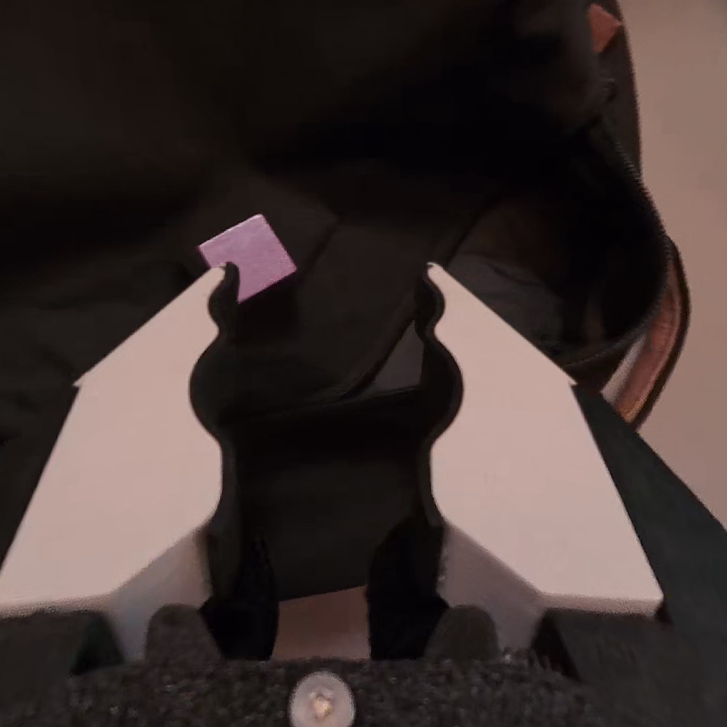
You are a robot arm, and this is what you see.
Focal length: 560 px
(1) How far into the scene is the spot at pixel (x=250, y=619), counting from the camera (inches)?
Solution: ~6.9 inches.
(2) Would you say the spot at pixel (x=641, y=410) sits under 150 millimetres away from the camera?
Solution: No.
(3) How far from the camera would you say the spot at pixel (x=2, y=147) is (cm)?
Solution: ~14.6 centimetres.
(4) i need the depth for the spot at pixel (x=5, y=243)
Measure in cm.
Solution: ~16.0 centimetres.
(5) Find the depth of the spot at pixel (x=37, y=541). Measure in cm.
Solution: ~6.8 centimetres.
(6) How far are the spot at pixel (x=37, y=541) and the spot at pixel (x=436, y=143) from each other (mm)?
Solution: ~181 millimetres.
